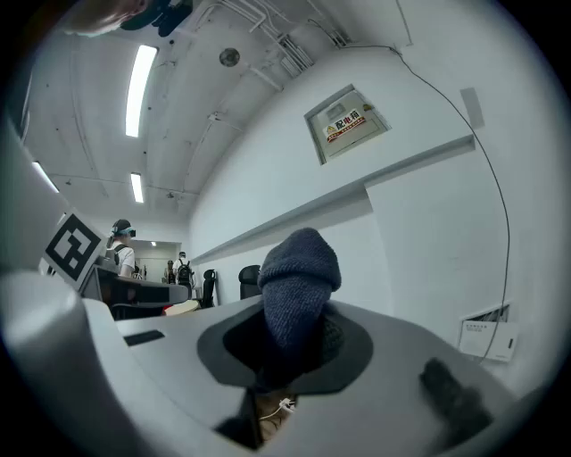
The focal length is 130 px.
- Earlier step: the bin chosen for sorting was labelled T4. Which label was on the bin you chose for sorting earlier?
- The bin chosen for sorting was labelled T4.
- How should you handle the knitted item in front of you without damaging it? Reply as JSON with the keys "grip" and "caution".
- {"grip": "close gently on a thick fold of the fabric", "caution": "avoid snagging or stretching the knit"}
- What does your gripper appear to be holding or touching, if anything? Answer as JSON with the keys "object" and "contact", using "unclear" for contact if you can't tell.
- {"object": "dark blue knitted fabric item", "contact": "unclear"}
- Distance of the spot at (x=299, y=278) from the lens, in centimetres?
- Maybe 7.8 cm.
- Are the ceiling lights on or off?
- Switched on
